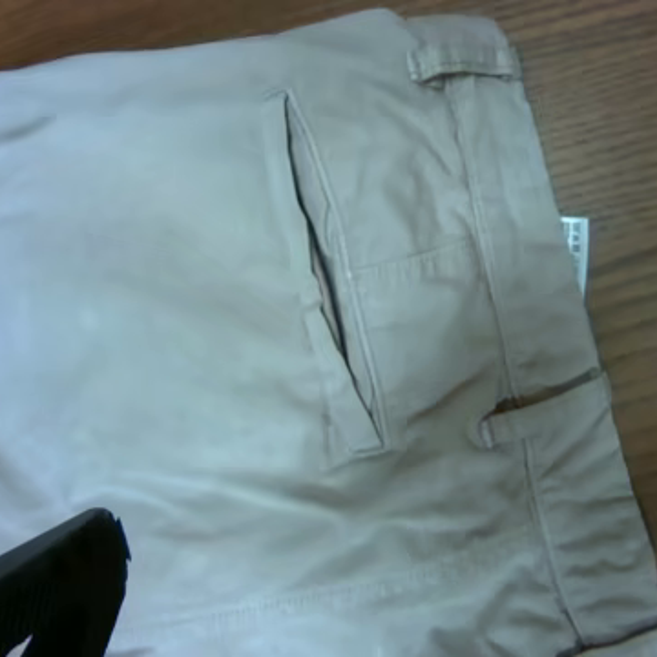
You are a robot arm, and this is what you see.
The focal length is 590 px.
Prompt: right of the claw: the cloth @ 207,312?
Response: No.

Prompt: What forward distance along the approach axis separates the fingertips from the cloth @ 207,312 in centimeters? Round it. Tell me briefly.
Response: Still 17 cm.

